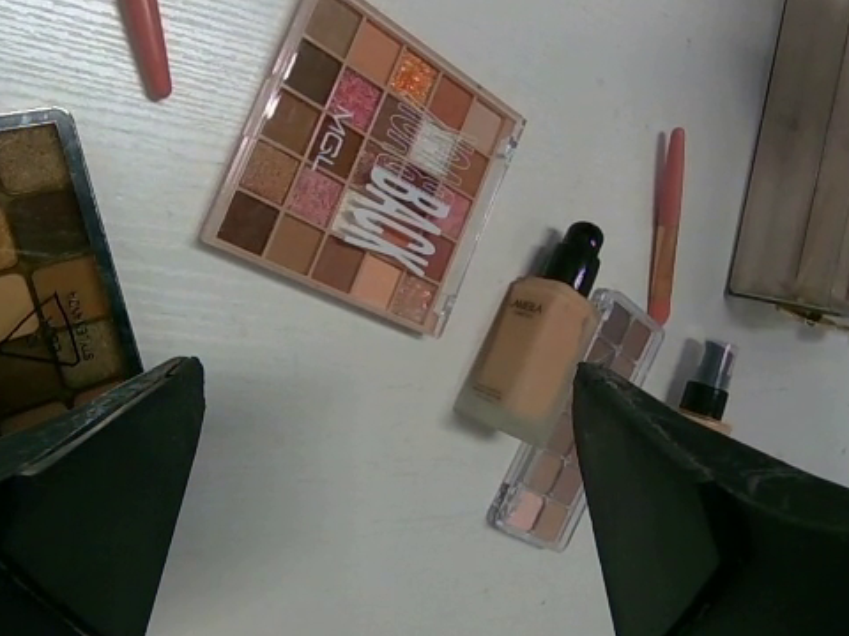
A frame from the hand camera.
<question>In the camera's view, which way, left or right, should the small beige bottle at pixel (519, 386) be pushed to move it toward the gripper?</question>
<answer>Left</answer>
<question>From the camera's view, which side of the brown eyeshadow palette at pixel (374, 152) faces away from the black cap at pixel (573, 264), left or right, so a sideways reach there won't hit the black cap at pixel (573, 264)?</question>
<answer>Left</answer>
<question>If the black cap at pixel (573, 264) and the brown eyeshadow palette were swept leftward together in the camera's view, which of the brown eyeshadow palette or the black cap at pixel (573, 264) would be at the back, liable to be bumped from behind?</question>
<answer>The black cap</answer>
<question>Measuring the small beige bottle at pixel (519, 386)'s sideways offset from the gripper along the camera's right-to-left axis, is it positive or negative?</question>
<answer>Negative</answer>
